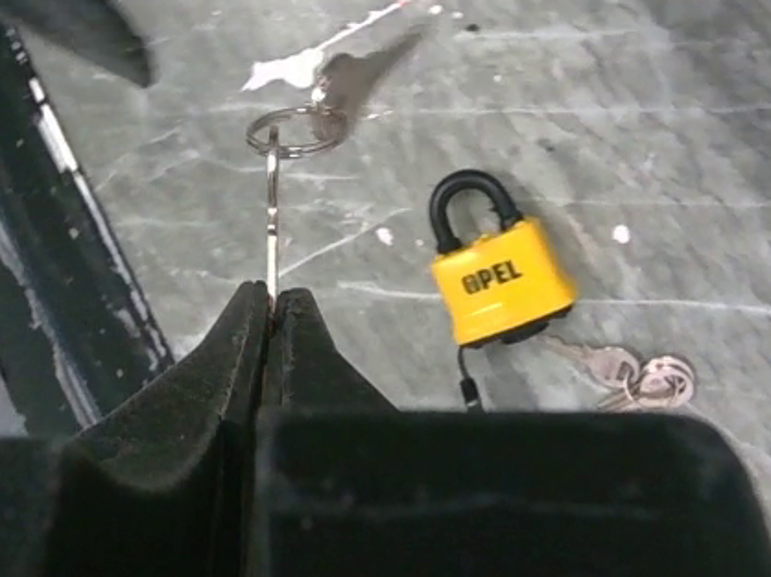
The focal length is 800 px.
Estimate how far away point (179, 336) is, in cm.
40.3
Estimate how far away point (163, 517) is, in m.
0.044
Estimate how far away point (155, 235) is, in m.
0.394
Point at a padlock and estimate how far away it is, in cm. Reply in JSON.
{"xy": [510, 290], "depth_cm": 30.0}
